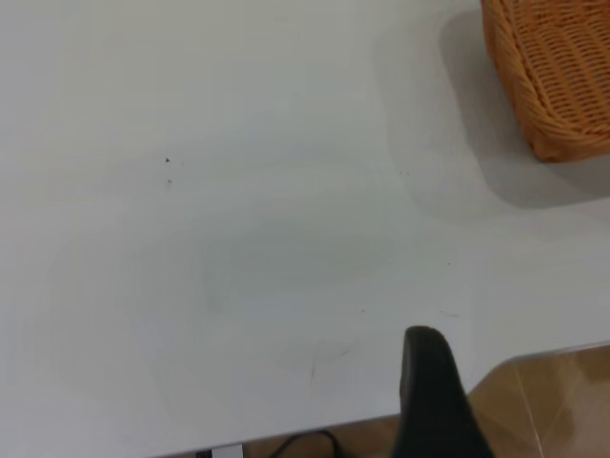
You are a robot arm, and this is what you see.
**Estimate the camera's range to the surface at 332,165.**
47.9 centimetres

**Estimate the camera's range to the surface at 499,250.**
44.3 centimetres

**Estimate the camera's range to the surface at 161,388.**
41.4 centimetres

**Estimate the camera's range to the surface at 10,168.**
49.1 centimetres

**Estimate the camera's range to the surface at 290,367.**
41.4 centimetres

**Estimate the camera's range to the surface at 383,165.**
47.7 centimetres

